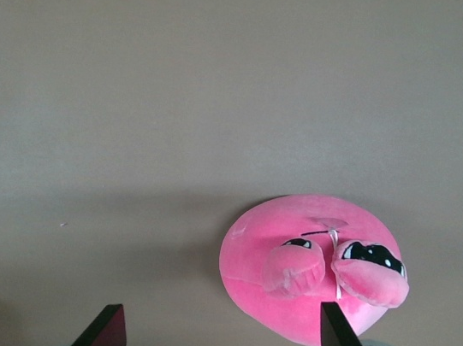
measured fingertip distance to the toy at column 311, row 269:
0.09 m
